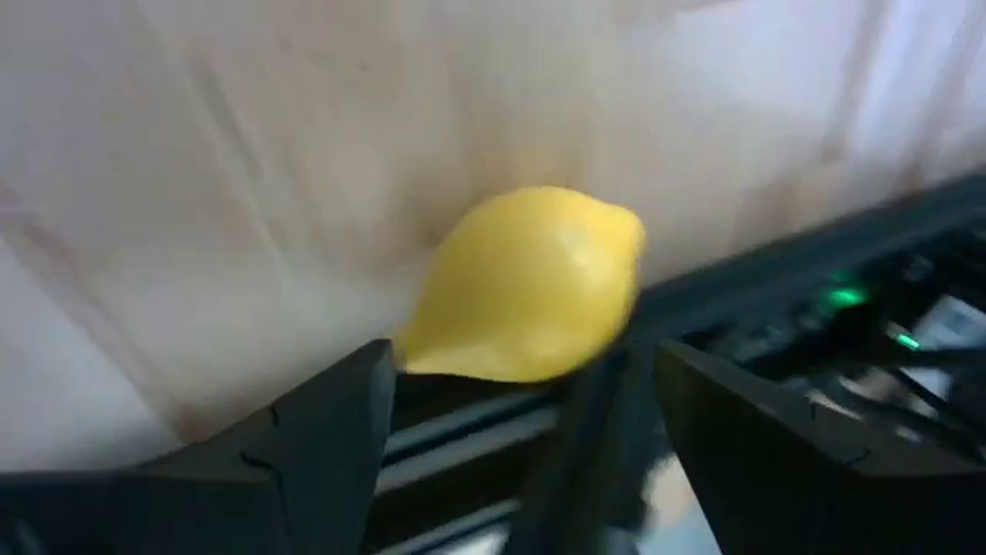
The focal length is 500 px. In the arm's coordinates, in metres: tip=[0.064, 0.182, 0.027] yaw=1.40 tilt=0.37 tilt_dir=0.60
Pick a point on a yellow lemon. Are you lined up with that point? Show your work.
Yellow lemon: pixel (524, 285)
Going straight down, the gripper lands at: (534, 351)
Gap right in the image ≈ -0.001 m
Gap up in the image ≈ 0.013 m
Image right, in the arm's axes = (cos(yaw), sin(yaw)) = (cos(1.40), sin(1.40)) = (0.170, 0.985)
Image up, in the arm's axes = (-sin(yaw), cos(yaw)) = (-0.985, 0.170)
Move = gap right · image right + gap up · image up = -0.001 · (0.170, 0.985) + 0.013 · (-0.985, 0.170) = (-0.013, 0.001) m
Target = tip + move = (0.064, 0.182) + (-0.013, 0.001) = (0.051, 0.183) m
Distance to move = √((-0.013)² + 0.001²) = 0.013 m
Lined up (within 0.02 m)? 0.013 < 0.02, so yes
